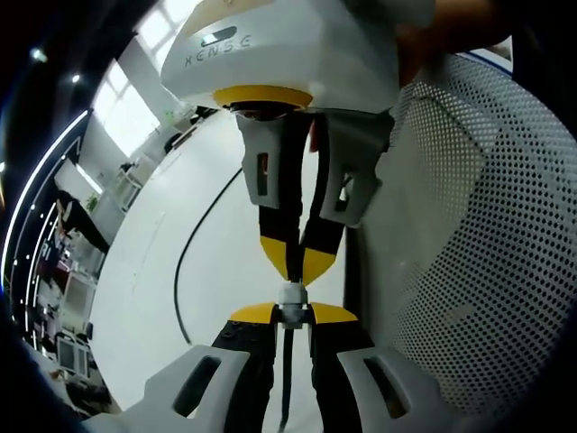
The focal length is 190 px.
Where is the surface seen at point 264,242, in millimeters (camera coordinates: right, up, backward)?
(-18, -16, -125)

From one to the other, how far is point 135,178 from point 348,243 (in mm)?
3517

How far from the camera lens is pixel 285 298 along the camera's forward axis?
117mm

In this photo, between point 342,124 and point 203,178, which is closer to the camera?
point 342,124

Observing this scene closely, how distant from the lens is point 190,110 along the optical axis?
2049mm

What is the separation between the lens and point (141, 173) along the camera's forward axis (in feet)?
8.037

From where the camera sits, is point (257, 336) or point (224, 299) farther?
point (224, 299)

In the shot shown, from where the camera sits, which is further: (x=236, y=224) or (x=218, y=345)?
(x=236, y=224)

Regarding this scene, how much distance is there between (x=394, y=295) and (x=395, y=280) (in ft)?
0.062

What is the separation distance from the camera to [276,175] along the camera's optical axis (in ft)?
0.335

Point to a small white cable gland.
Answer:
(293, 299)

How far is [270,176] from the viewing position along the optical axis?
104 mm

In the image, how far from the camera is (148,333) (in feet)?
0.916

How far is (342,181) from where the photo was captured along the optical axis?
3.44 inches

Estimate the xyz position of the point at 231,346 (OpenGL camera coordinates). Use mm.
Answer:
(-23, -50, -59)

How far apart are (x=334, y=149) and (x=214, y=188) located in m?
0.463

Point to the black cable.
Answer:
(286, 380)

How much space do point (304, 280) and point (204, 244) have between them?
30.5 cm

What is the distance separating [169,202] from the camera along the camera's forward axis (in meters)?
0.574
